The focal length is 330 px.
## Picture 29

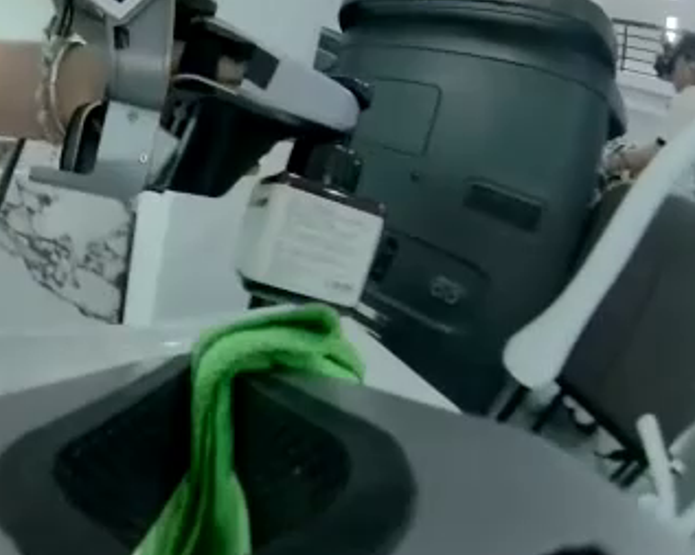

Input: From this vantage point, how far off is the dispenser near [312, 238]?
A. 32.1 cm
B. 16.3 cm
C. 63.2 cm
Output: B
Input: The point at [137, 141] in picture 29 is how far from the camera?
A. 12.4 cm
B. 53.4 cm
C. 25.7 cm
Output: A
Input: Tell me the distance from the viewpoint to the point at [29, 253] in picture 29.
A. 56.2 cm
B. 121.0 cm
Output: A
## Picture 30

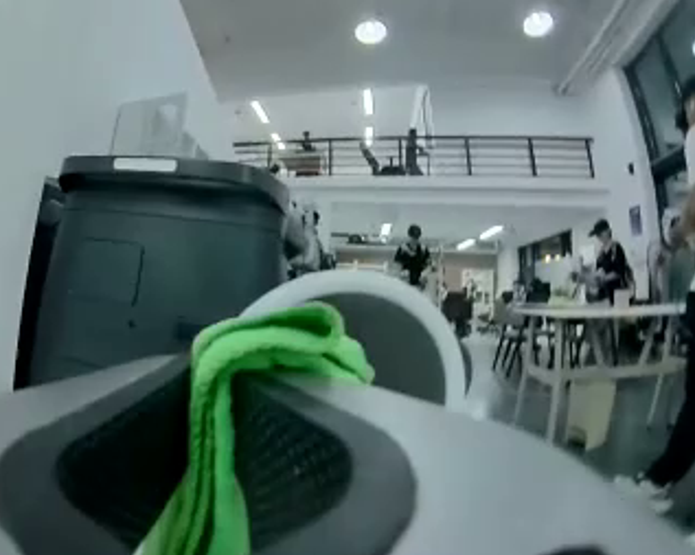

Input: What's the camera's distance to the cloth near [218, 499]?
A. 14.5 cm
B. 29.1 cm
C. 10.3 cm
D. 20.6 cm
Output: C
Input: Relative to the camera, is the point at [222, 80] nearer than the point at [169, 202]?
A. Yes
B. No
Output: B
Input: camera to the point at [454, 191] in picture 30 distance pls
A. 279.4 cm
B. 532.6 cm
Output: B
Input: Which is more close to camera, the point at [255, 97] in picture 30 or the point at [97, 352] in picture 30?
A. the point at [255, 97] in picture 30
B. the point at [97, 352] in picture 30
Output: B
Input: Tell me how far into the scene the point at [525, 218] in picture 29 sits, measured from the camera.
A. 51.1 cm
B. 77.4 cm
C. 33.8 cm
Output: A
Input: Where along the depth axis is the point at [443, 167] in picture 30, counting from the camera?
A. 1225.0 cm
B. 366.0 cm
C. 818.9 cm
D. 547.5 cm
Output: D
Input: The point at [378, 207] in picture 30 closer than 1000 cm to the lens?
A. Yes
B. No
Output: A
